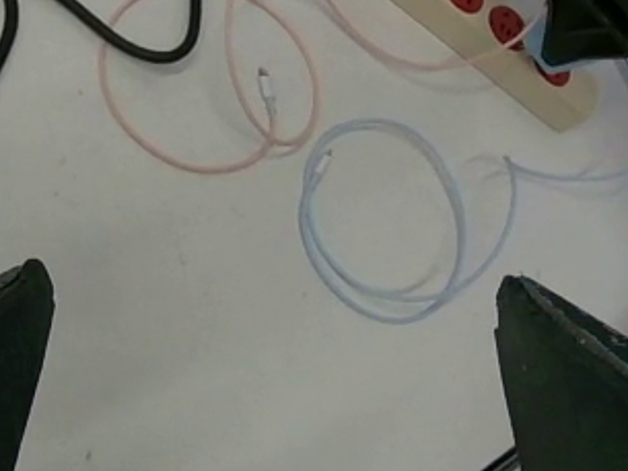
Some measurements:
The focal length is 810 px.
Query: From where the camera sits, does pixel (384,352) lie nearer than pixel (583,348)?
Result: no
Query: From this vantage point, how far off is pixel (524,233) (mm)? A rough figure will do. Number only.
Result: 571
Query: Camera-to-pixel (213,354) range (mm)? A rough figure will do. Number only.
Result: 417
Query: camera to pixel (509,449) distance pls
Answer in mm. A rough figure will do. Number only.
Result: 505
